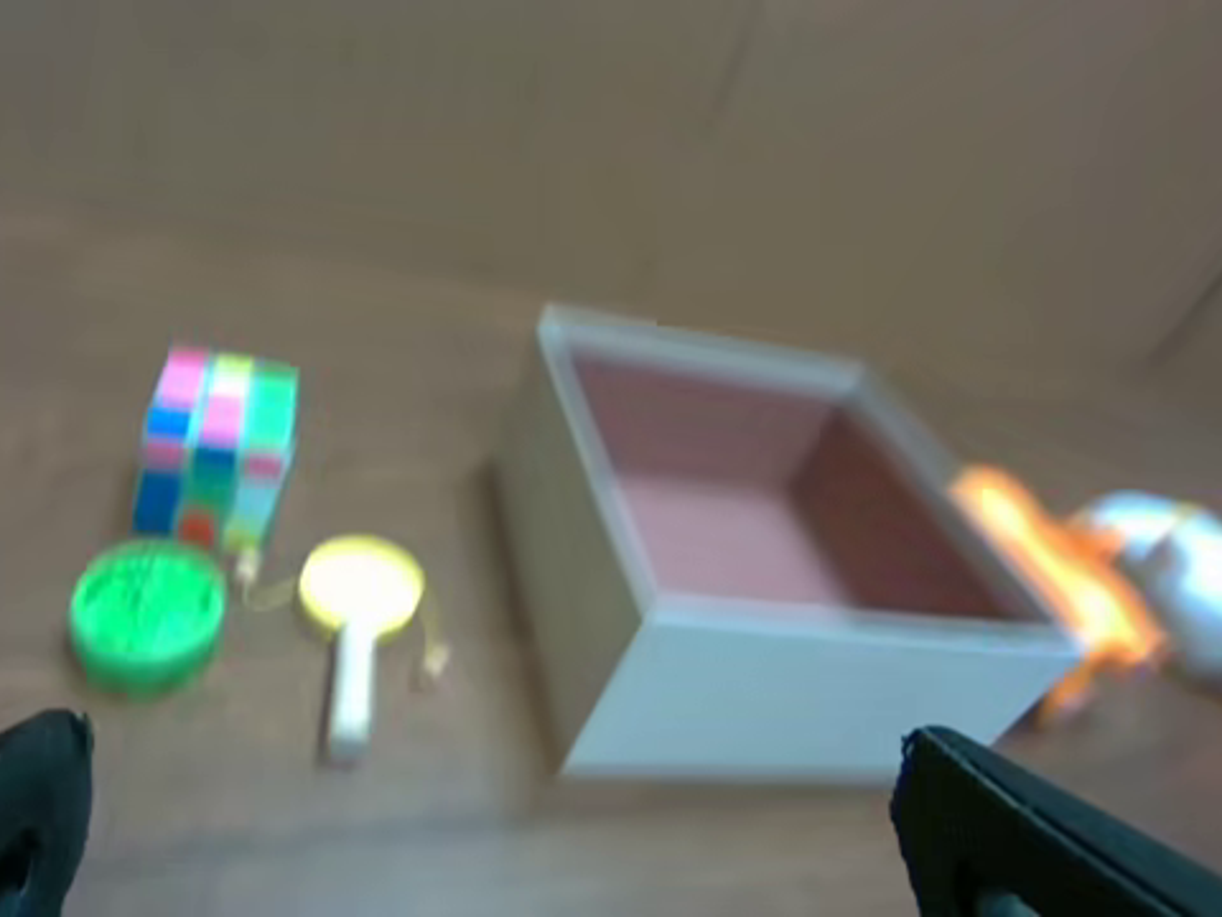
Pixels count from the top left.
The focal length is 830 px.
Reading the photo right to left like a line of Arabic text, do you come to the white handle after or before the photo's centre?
after

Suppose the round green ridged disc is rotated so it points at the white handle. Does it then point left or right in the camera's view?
right

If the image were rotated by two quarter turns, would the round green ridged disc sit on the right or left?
right

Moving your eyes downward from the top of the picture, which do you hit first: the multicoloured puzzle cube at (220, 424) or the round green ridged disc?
the multicoloured puzzle cube

